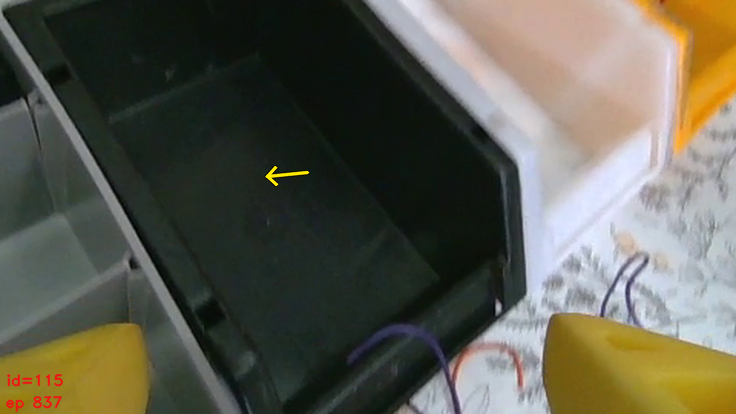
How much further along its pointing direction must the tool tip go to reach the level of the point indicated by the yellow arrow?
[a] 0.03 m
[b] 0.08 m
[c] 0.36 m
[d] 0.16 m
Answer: [d] 0.16 m
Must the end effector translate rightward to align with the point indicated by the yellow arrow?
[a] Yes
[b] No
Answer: [b] No
